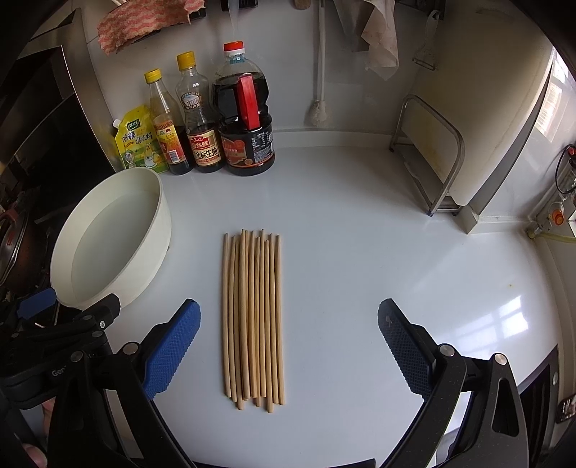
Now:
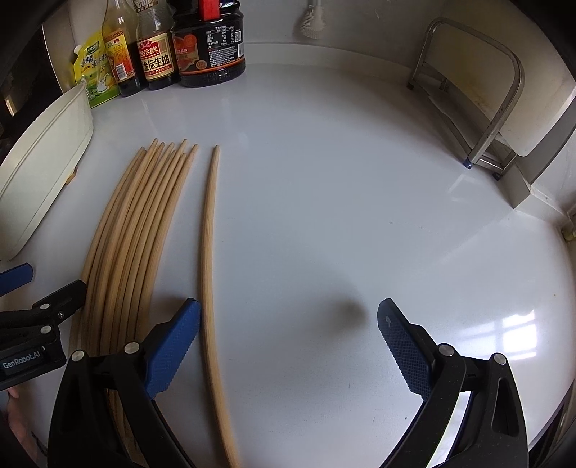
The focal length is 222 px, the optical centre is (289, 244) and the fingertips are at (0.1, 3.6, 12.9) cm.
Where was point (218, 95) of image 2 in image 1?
[258, 180]
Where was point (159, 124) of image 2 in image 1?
[216, 204]
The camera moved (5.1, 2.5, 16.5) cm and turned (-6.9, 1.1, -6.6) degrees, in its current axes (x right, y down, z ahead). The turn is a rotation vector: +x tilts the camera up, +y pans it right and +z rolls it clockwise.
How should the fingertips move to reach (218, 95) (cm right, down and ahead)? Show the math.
Match in image 1: (258, 180)
Lens distortion: too large to triangulate
Depth by eye ≈ 21.9 cm
Right of the camera ≈ -8.8 cm
Down from the camera ≈ -18.5 cm
From the fingertips = (right, down, depth) - fingertips = (-8.8, -18.5, 21.9) - (0.1, 3.6, 12.9) = (-8.9, -22.1, 9.0) cm
Between the fingers? no
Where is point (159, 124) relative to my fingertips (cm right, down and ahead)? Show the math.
Match in image 1: (216, 204)
Lens distortion: too large to triangulate
Depth by eye ≈ 19.2 cm
Right of the camera ≈ -14.8 cm
Down from the camera ≈ -13.7 cm
From the fingertips = (right, down, depth) - fingertips = (-14.8, -13.7, 19.2) - (0.1, 3.6, 12.9) = (-14.9, -17.3, 6.3) cm
Between the fingers? no
